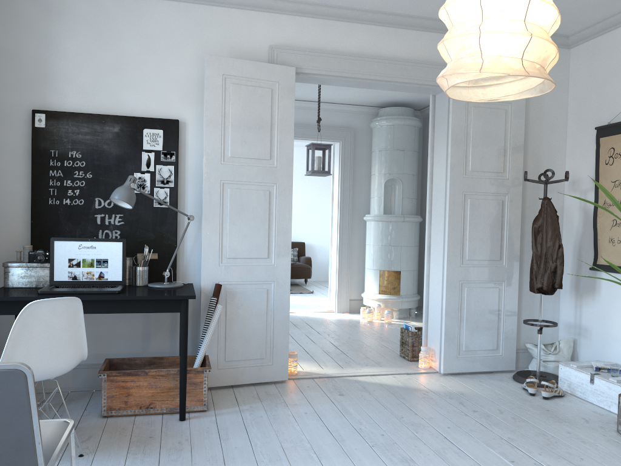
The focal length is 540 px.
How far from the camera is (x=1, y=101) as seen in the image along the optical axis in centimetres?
357

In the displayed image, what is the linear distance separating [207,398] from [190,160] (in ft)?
5.47

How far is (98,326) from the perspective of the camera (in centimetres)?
377

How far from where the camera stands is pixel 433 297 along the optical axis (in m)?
4.53

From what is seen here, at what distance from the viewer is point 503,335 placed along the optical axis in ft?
14.6

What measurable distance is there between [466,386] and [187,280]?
2.24 meters

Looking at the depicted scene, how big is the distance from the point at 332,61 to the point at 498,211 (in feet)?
5.90

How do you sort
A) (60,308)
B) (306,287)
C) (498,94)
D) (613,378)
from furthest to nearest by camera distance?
(306,287), (613,378), (60,308), (498,94)

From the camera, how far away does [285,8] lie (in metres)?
3.94

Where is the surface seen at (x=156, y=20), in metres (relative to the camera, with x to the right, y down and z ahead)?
(-1.09, -1.57, 3.79)

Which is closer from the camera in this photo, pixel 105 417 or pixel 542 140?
pixel 105 417

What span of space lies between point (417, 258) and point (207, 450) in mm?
4765

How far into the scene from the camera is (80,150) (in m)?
3.65

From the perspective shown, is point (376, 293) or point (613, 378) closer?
point (613, 378)

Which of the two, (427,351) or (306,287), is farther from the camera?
(306,287)

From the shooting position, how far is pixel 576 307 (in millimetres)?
4480

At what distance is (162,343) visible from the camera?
388 centimetres

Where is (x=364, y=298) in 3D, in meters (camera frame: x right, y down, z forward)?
(0.72, 0.74, 7.15)

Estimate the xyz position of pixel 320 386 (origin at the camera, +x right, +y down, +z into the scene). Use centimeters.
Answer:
(7, 106, 398)

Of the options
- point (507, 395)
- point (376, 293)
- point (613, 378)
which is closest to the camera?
point (613, 378)

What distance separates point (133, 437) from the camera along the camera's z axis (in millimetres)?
2948

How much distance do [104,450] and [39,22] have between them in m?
2.79

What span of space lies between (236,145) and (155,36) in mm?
950
